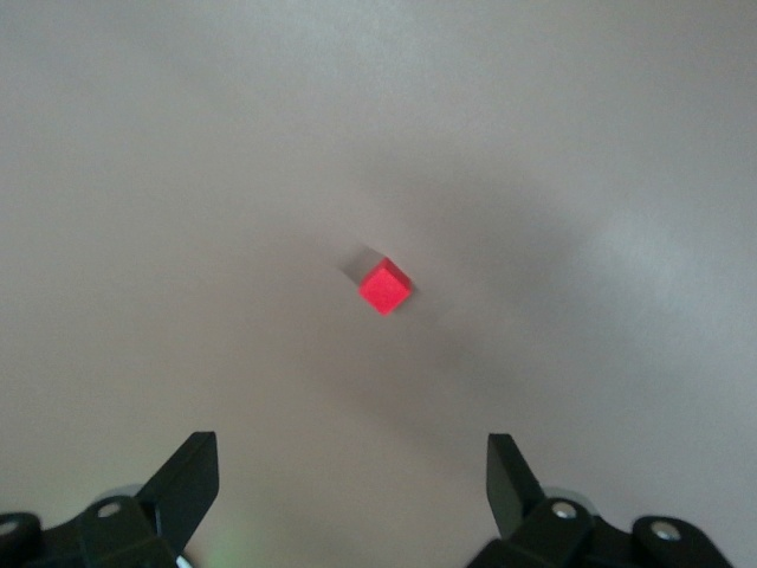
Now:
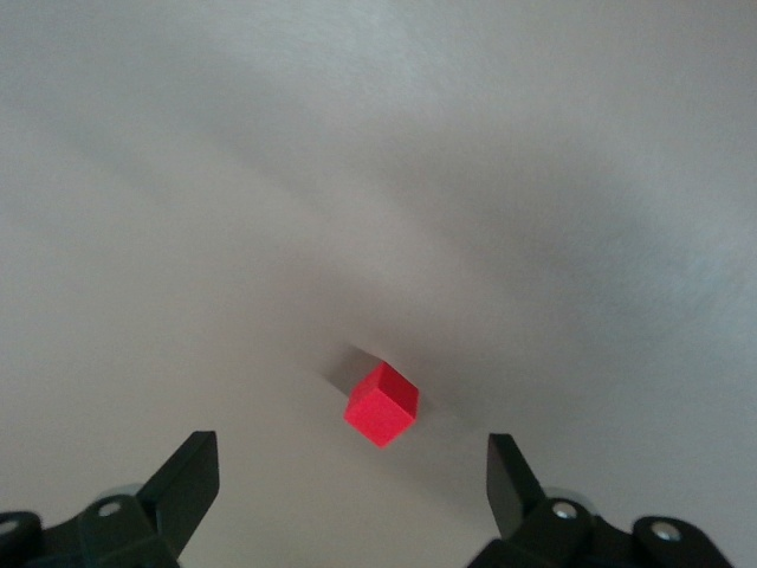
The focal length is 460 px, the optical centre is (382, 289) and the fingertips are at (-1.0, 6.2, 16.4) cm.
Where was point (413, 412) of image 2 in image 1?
[409, 289]
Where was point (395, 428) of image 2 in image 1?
[395, 300]
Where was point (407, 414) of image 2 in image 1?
[404, 290]
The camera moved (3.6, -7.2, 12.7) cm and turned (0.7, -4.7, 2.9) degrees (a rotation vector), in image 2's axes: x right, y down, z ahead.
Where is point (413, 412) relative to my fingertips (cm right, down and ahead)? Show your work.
Same point in image 1: (409, 289)
Lens distortion: small
Corrected for the turn = (409, 289) rotated by (-0.7, 4.7, -2.9) degrees = (447, 292)
Disparity in y = 292 - 412 = -120 px
Pixels from centre = 292 - 289 = 3 px
Depth = (focal length * move down - pixels from centre * move ahead) / disparity = (460 * (-7.2) - 3 * 12.7) / (-120) = (-3312 - 38.1) / (-120) = -3350.1 / (-120) = 27.9 cm
Right of the camera = (x - centre x) * depth / focal length = (413 - 382) * 27.9 / 460 = 1.9 cm
Down from the camera = (y - centre y) * depth / focal length = (412 - 289) * 27.9 / 460 = 7.5 cm
From the fingertips = (right, down, depth) - fingertips = (1.9, 7.5, 27.9) - (-1.0, 6.2, 16.4) = (2.9, 1.3, 11.5) cm
Between the fingers? no
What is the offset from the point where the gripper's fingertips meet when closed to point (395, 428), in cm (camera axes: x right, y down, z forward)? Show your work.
Same point in image 1: (395, 300)
Lens distortion: small
Corrected for the turn = (395, 300) rotated by (-0.7, 4.7, -2.9) degrees = (434, 304)
Disparity in y = 304 - 428 = -124 px
Pixels from centre = 304 - 289 = 15 px
Depth = (focal length * move down - pixels from centre * move ahead) / disparity = (460 * (-7.2) - 15 * 12.7) / (-124) = (-3312 - 190.5) / (-124) = -3502.5 / (-124) = 28.2 cm
Right of the camera = (x - centre x) * depth / focal length = (395 - 382) * 28.2 / 460 = 0.8 cm
Down from the camera = (y - centre y) * depth / focal length = (428 - 289) * 28.2 / 460 = 8.5 cm
From the fingertips = (right, down, depth) - fingertips = (0.8, 8.5, 28.2) - (-1.0, 6.2, 16.4) = (1.8, 2.3, 11.8) cm
Between the fingers? no
